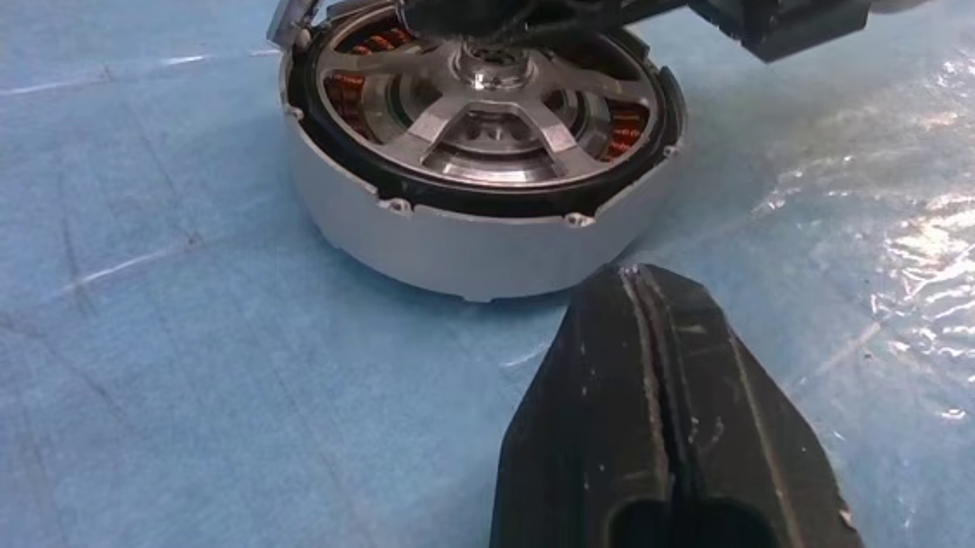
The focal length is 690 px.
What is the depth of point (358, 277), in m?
0.146
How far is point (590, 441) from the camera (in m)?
0.061
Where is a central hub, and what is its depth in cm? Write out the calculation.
Location: (486, 66)
Opposite edges: (457, 66), (531, 66)
Apparent size = 531 - 457 = 74 px
Actual size ≈ 1.7 cm
Distance from the camera = focal length * actual size / apparent size = 690 * 1.7 / 74 = 15.9 cm
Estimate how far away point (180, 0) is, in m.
0.205
